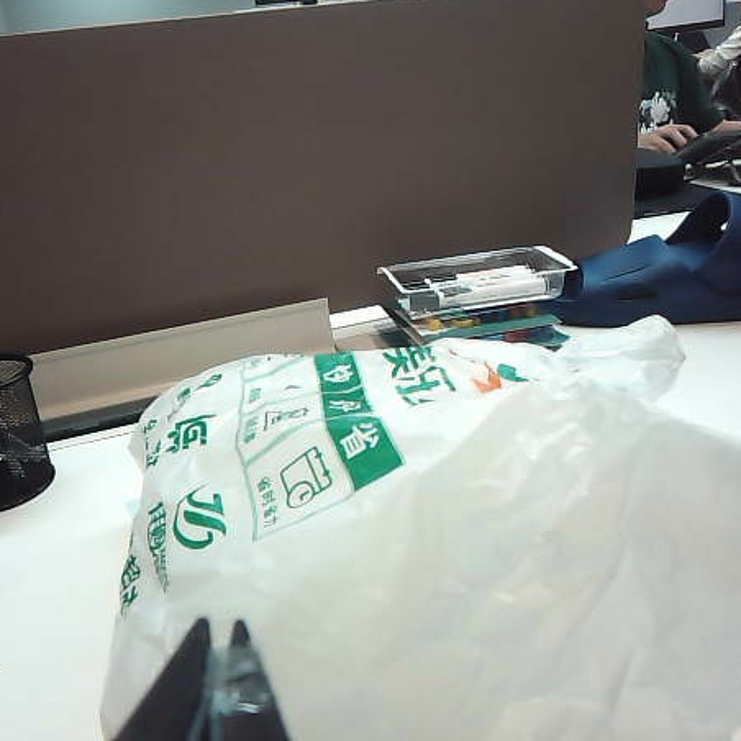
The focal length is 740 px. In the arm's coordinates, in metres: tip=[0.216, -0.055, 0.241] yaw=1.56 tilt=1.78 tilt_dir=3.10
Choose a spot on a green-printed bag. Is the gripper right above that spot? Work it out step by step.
Green-printed bag: pixel (458, 528)
Spot straight below the gripper: below the picture
Offset right in the picture ≈ 0.056 m
Offset up in the picture ≈ 0.162 m
Picture right, in the arm's axes = (cos(yaw), sin(yaw)) = (cos(1.56), sin(1.56)) = (0.011, 1.000)
Picture up, in the arm's axes = (-sin(yaw), cos(yaw)) = (-1.000, 0.011)
Move = offset right · picture right + offset up · picture up = 0.056 · (0.011, 1.000) + 0.162 · (-1.000, 0.011) = (-0.161, 0.058) m
Target = tip + move = (0.216, -0.055) + (-0.161, 0.058) = (0.055, 0.003) m
Distance to move = √((-0.161)² + 0.058²) = 0.171 m
Lined up (within 0.02 m)? 0.171 ≥ 0.02, so no
